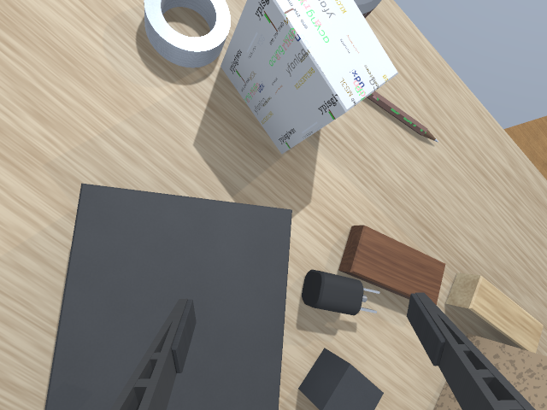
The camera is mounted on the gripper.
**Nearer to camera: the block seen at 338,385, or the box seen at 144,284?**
the box

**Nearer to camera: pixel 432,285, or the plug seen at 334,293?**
the plug seen at 334,293

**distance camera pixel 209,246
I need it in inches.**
roughly 6.2 inches

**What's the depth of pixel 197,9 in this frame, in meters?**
roughly 0.209 meters

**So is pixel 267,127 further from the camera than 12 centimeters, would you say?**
yes

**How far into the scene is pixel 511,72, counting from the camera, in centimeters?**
roughly 53.4 centimeters

